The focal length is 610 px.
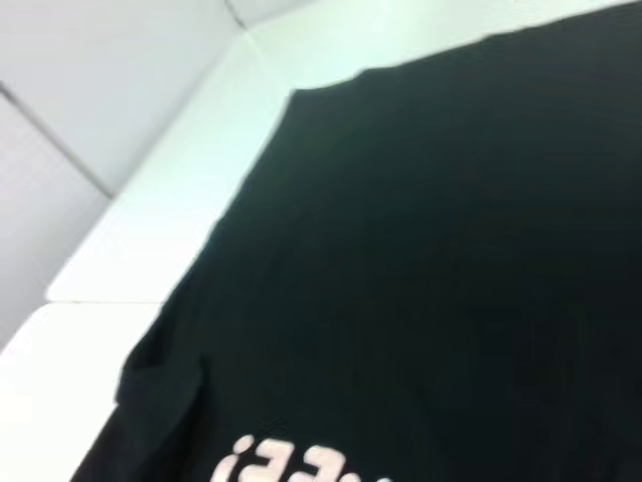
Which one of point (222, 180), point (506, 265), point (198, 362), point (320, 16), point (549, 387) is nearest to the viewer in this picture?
point (549, 387)

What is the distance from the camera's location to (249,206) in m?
0.66

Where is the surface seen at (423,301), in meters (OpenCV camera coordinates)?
(0.069, 0.042, 0.432)

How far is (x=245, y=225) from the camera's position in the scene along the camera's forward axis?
63.2cm

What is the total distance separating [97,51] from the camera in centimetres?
87.7

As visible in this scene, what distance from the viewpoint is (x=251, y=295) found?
1.775 feet

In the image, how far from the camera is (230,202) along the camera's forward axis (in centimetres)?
68.8

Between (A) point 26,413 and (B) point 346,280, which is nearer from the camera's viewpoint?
(B) point 346,280

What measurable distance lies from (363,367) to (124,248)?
43.4 cm

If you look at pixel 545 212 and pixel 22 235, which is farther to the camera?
pixel 22 235

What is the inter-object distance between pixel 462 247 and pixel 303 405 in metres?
0.16

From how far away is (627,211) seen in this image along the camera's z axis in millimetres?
395

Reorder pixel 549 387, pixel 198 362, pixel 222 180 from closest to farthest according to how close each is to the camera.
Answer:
1. pixel 549 387
2. pixel 198 362
3. pixel 222 180

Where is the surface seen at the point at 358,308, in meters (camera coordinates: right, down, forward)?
(0.024, 0.050, 0.461)

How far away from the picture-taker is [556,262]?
39.6 centimetres

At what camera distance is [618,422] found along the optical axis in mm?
308

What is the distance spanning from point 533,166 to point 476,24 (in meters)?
0.28

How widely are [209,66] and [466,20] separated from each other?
0.49m

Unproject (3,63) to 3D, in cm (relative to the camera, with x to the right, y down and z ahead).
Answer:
(-41.2, -22.7, 78.0)

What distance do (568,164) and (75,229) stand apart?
680 mm

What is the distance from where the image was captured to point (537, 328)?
369mm

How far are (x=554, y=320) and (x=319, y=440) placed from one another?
0.544 ft

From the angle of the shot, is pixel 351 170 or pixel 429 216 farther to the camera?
pixel 351 170
